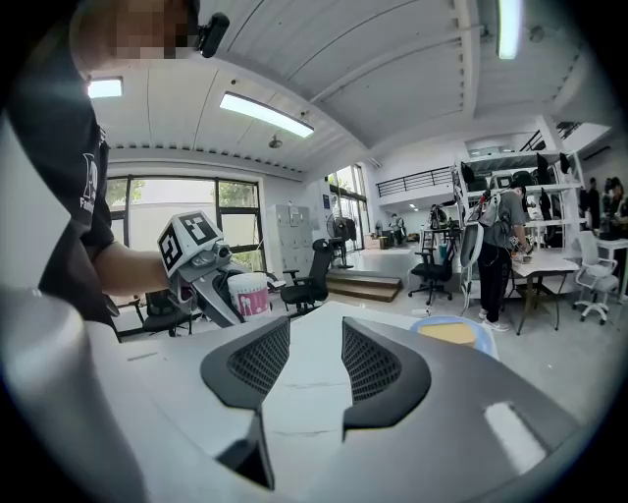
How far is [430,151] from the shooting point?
15.522 feet

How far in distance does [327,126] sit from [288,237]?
2150mm

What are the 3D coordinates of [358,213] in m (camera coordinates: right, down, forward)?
(1.633, -1.226, 5.439)

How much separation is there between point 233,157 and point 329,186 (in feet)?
10.184

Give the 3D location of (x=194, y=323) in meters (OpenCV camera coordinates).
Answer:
(-1.945, 1.253, 1.832)

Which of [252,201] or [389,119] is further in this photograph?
[252,201]

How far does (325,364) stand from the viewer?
346 millimetres

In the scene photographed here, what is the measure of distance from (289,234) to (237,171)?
1.692 meters

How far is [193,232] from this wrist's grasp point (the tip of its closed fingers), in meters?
0.197

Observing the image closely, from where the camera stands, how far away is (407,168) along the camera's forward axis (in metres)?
5.185

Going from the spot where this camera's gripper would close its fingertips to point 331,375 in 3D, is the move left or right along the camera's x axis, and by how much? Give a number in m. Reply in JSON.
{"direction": "right", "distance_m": 0.046}

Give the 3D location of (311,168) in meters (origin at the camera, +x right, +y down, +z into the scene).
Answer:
(-0.106, -2.008, 3.588)

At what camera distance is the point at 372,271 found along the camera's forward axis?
9.811 feet

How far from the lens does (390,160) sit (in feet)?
17.364

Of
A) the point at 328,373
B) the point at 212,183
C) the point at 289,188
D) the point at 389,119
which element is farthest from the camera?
the point at 289,188

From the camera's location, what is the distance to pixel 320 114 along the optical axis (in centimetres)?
159.2

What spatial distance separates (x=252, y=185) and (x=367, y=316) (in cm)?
352.7

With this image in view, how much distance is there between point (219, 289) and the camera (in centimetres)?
18.6

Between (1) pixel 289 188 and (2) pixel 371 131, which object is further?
(1) pixel 289 188

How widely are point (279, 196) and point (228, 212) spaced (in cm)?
121.0

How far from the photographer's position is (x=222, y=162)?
2.301 m

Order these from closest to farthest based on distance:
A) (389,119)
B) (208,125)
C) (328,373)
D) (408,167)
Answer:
(328,373) < (208,125) < (389,119) < (408,167)

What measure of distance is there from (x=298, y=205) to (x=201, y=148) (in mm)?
2499

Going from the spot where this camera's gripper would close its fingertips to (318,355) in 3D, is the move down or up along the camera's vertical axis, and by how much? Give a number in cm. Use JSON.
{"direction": "down", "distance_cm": 27.8}

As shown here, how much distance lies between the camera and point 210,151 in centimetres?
209.7

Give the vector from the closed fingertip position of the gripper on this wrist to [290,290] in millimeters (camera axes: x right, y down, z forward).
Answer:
(-324, 542, 1817)
